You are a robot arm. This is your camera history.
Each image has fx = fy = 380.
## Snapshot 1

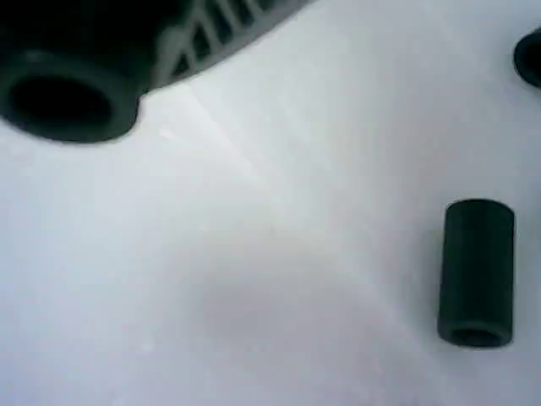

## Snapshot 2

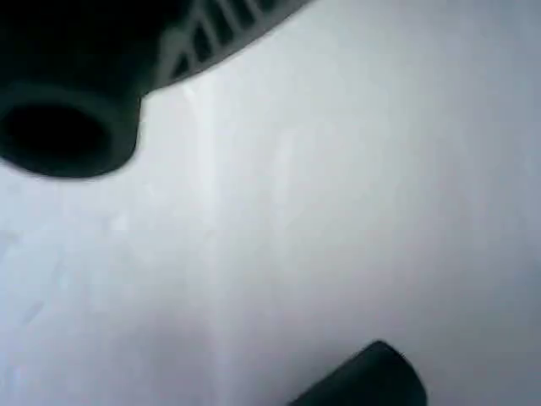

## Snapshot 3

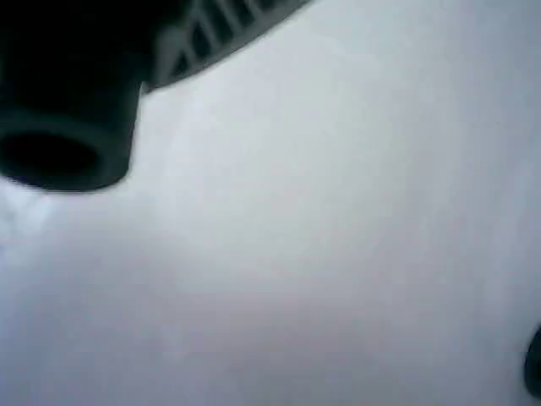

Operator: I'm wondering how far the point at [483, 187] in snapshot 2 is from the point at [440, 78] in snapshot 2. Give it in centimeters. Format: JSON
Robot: {"value_cm": 6.3}
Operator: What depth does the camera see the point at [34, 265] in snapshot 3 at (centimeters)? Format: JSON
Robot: {"value_cm": 18.7}
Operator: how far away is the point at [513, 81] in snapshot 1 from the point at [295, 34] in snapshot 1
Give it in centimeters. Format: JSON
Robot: {"value_cm": 10.6}
